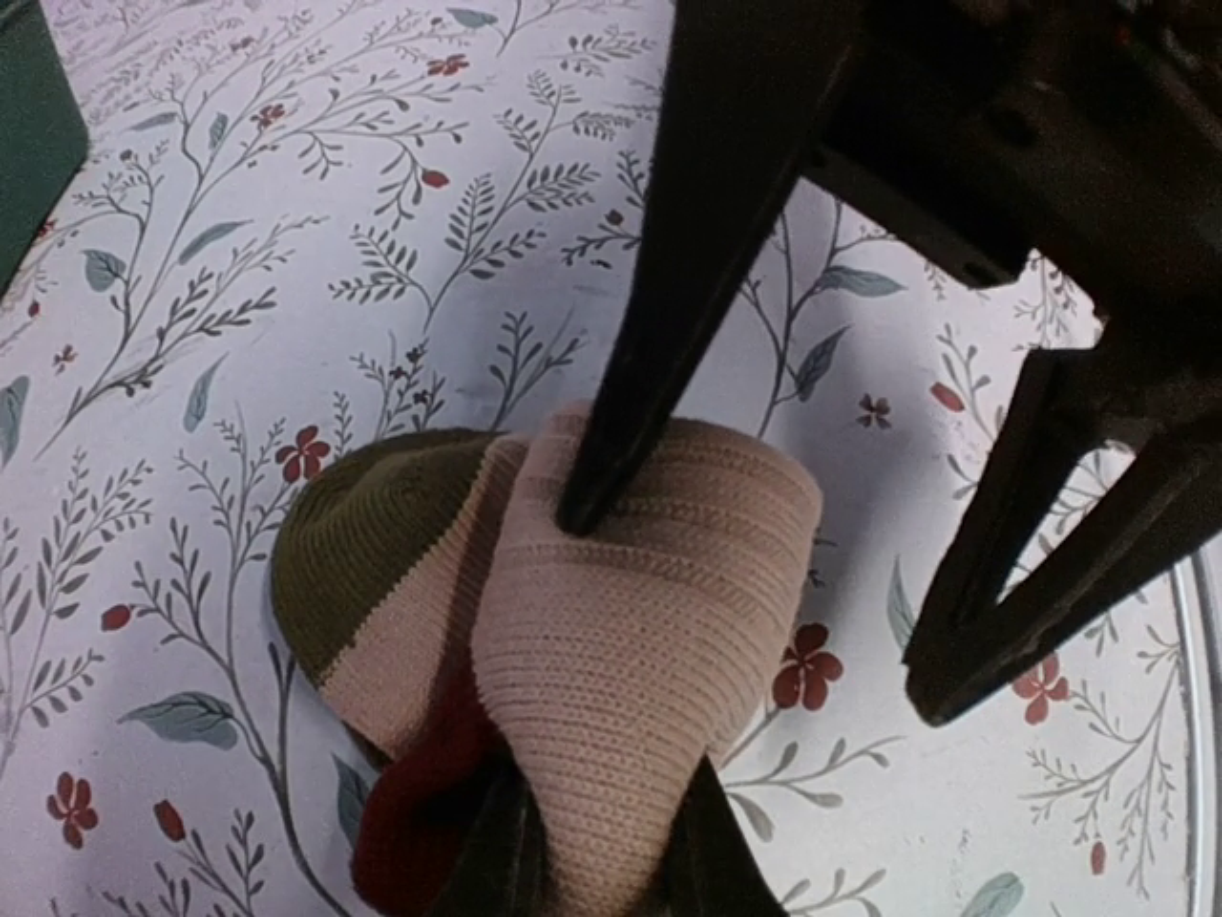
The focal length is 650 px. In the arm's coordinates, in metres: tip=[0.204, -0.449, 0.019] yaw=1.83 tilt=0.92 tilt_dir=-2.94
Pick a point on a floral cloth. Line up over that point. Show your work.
Floral cloth: pixel (346, 228)
Where the gripper would land: (607, 778)
Offset right in the picture ~ -0.078 m
Offset up in the picture ~ 0.145 m
Picture right, in the arm's axes = (cos(yaw), sin(yaw)) = (cos(1.83), sin(1.83)) = (-0.256, 0.967)
Picture up, in the arm's axes = (-sin(yaw), cos(yaw)) = (-0.967, -0.256)
Move = offset right * picture right + offset up * picture up = -0.078 * (-0.256, 0.967) + 0.145 * (-0.967, -0.256) = (-0.120, -0.113) m
New position = tip + move = (0.204, -0.449) + (-0.120, -0.113) = (0.084, -0.562) m
Distance to move = sqrt((-0.120)**2 + (-0.113)**2) = 0.165 m
Lined up already (within 0.02 m)? 0.165 >= 0.02, so no
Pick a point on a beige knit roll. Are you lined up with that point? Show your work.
Beige knit roll: pixel (631, 640)
Where the gripper would land: (607, 778)
Offset right in the picture ~ 0.002 m
Offset up in the picture ~ 0.018 m
Picture right, in the arm's axes = (cos(yaw), sin(yaw)) = (cos(1.83), sin(1.83)) = (-0.256, 0.967)
Picture up, in the arm's axes = (-sin(yaw), cos(yaw)) = (-0.967, -0.256)
Move = offset right * picture right + offset up * picture up = 0.002 * (-0.256, 0.967) + 0.018 * (-0.967, -0.256) = (-0.018, -0.003) m
New position = tip + move = (0.204, -0.449) + (-0.018, -0.003) = (0.186, -0.452) m
Distance to move = sqrt((-0.018)**2 + (-0.003)**2) = 0.018 m
Lined up (within 0.02 m)? 0.018 < 0.02, so yes
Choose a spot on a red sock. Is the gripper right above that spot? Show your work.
Red sock: pixel (422, 807)
Where the gripper would land: (607, 778)
Offset right in the picture ~ -0.029 m
Offset up in the picture ~ -0.007 m
Picture right, in the arm's axes = (cos(yaw), sin(yaw)) = (cos(1.83), sin(1.83)) = (-0.256, 0.967)
Picture up, in the arm's axes = (-sin(yaw), cos(yaw)) = (-0.967, -0.256)
Move = offset right * picture right + offset up * picture up = -0.029 * (-0.256, 0.967) + (-0.007) * (-0.967, -0.256) = (0.014, -0.026) m
New position = tip + move = (0.204, -0.449) + (0.014, -0.026) = (0.218, -0.475) m
Distance to move = sqrt(0.014**2 + (-0.026)**2) = 0.030 m
Lined up (within 0.02 m)? 0.030 >= 0.02, so no
